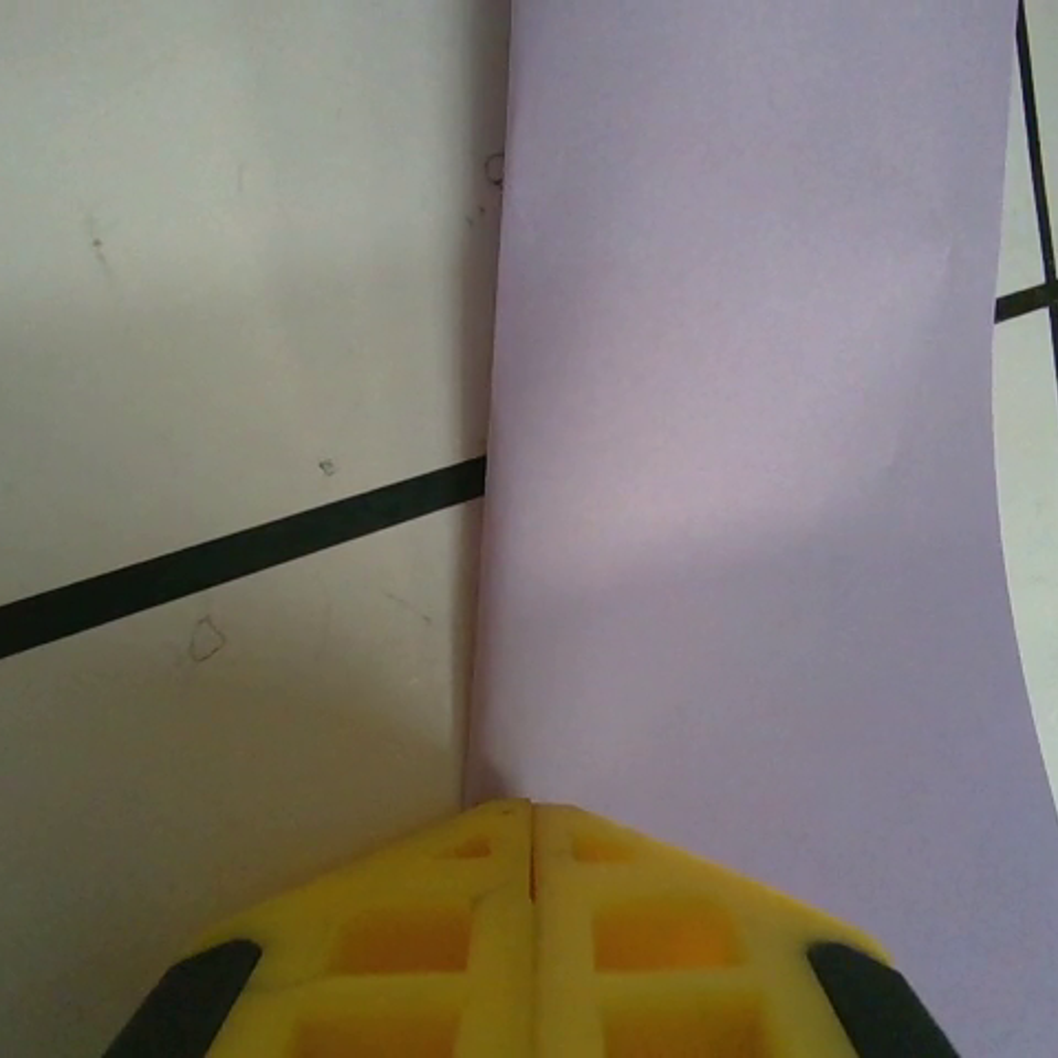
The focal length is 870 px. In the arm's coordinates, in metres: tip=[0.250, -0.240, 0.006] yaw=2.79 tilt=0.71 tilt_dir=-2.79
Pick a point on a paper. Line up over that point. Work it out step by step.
Paper: pixel (748, 649)
Spot straight below the gripper: (512, 846)
Offset right in the picture ≈ 0.036 m
Offset up in the picture ≈ 0.018 m
Picture right, in the arm's axes = (cos(yaw), sin(yaw)) = (cos(2.79), sin(2.79)) = (-0.939, 0.344)
Picture up, in the arm's axes = (-sin(yaw), cos(yaw)) = (-0.344, -0.939)
Move = offset right × picture right + offset up × picture up = 0.036 × (-0.939, 0.344) + 0.018 × (-0.344, -0.939) = (-0.040, -0.005) m
Goal = tip + move = (0.250, -0.240) + (-0.040, -0.005) = (0.210, -0.245) m
Length of the move = √((-0.040)² + (-0.005)²) = 0.040 m
Already lined up (within 0.02 m)? 0.040 ≥ 0.02, so no
